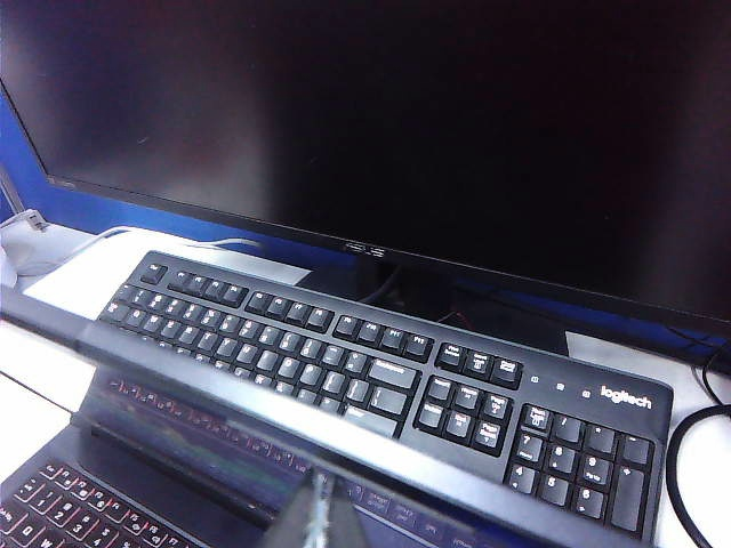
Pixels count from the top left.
To aim the arm at the monitor, jog it 83 mm to the right and 5 mm up.
I need to move sideways to line up with the separate black keyboard at pixel (562,428), and the move is 124 mm to the right.
From the viewpoint of this photo, the monitor is 244 mm away.
